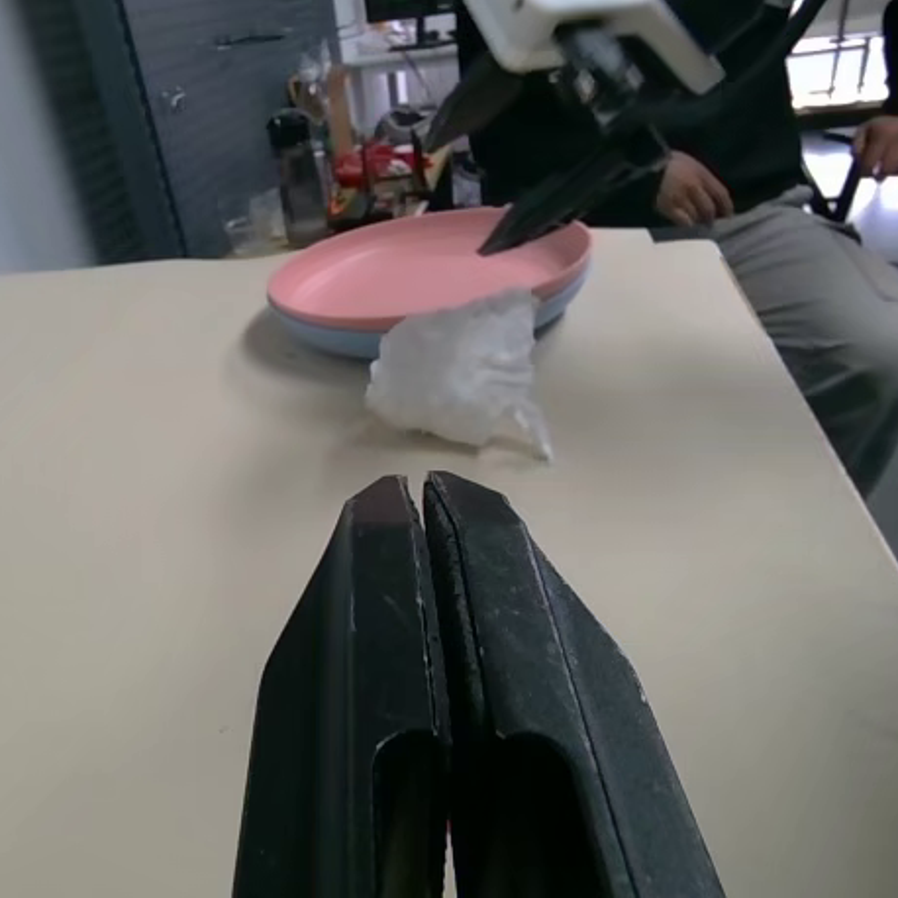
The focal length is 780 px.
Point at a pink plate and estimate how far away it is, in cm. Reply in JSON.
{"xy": [375, 275], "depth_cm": 52.5}
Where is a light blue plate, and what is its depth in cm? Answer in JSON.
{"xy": [353, 344], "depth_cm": 41.1}
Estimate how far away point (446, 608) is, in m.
0.070
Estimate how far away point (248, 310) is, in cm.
52.7
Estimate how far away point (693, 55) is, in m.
0.244
